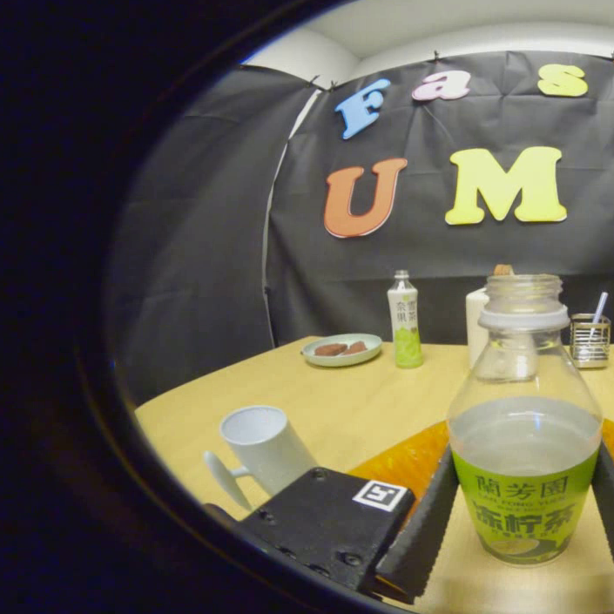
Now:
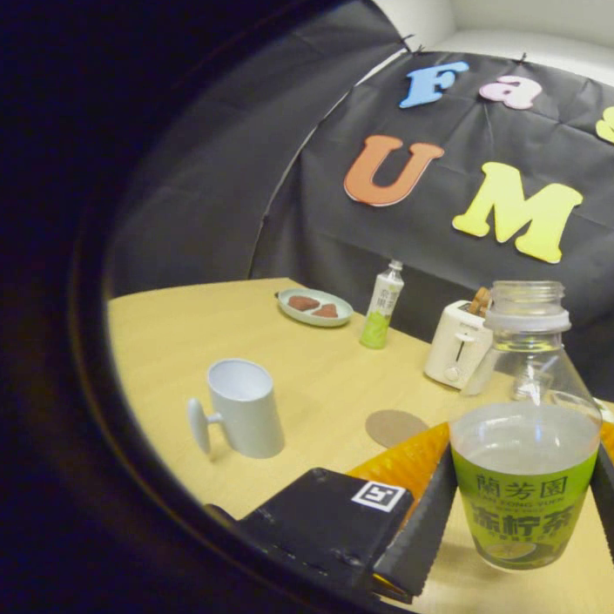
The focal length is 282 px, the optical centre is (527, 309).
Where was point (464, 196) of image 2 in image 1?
[446, 191]
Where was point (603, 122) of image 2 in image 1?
[543, 81]
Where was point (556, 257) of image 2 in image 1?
[561, 214]
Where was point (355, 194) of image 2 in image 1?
[340, 232]
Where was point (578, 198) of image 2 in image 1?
[556, 152]
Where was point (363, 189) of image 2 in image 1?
[345, 224]
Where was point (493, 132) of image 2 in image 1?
[445, 126]
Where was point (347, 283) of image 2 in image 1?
[370, 318]
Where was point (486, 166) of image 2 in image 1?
[454, 157]
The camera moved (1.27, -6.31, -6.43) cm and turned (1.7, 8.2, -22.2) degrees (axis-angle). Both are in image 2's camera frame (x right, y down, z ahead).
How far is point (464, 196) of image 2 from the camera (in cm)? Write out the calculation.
Match in image 1: (446, 191)
Lens distortion: too large to triangulate
Estimated depth ≈ 77.2 cm
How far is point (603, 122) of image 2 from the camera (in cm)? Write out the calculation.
Match in image 1: (543, 81)
Lens distortion: too large to triangulate
Estimated depth ≈ 80.8 cm
